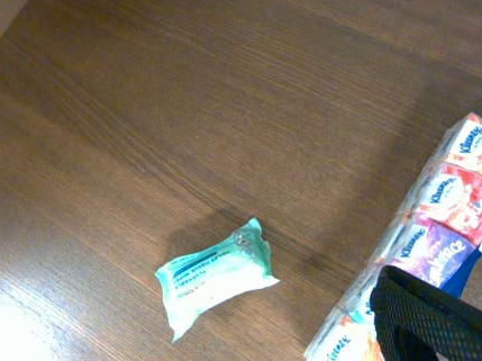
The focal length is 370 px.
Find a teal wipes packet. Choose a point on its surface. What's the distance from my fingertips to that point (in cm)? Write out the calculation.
Where the fingertips would meet: at (193, 288), depth ~ 9.5 cm
Teal wipes packet: at (205, 277), depth ~ 34.4 cm
Forward = object depth - fingertip depth = 34.4 - 9.5 = 24.9 cm
Right of the fingertips ~ 0.8 cm
Down from the fingertips ~ 7.7 cm
Total distance = sqrt(forward**2 + right**2 + down**2) = sqrt(24.9**2 + 0.8**2 + 7.7**2) = 26.1 cm
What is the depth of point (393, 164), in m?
0.380
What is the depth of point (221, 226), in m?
0.395
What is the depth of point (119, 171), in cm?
43.5
